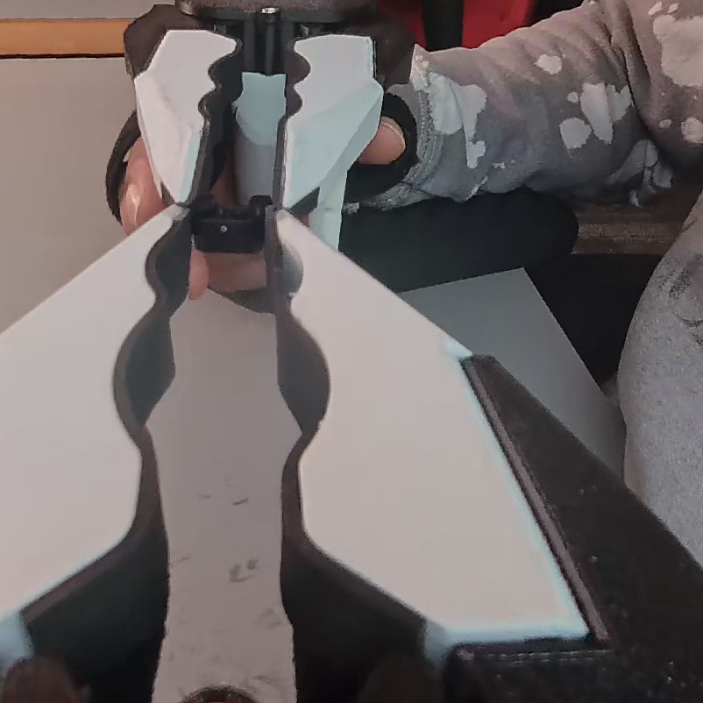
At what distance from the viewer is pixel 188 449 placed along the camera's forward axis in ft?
0.878

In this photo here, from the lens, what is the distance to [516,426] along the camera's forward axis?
0.296ft

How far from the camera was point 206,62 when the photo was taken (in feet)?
0.641

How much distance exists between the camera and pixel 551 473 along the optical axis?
0.085m

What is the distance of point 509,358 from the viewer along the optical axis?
0.328 meters

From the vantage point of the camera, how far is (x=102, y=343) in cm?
9.4
